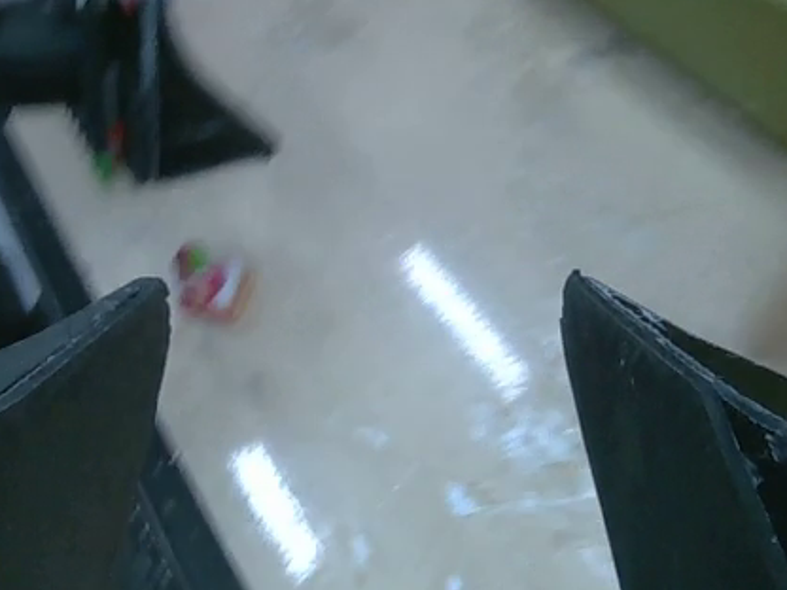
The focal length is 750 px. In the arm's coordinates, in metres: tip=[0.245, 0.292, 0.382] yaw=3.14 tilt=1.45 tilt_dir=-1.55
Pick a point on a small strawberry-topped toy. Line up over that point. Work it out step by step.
Small strawberry-topped toy: pixel (212, 282)
Where the gripper would land: (496, 544)
Error right in the picture ≈ -0.179 m
Error up in the picture ≈ 0.169 m
Picture right, in the arm's axes = (cos(yaw), sin(yaw)) = (cos(3.14), sin(3.14)) = (-1.000, 0.002)
Picture up, in the arm's axes = (-sin(yaw), cos(yaw)) = (-0.002, -1.000)
Move = error right × picture right + error up × picture up = -0.179 × (-1.000, 0.002) + 0.169 × (-0.002, -1.000) = (0.179, -0.169) m
Target = tip + move = (0.245, 0.292) + (0.179, -0.169) = (0.424, 0.123) m
Length of the move = √(0.179² + (-0.169)²) = 0.246 m
Lined up before the move (within 0.02 m)? 0.246 ≥ 0.02, so no
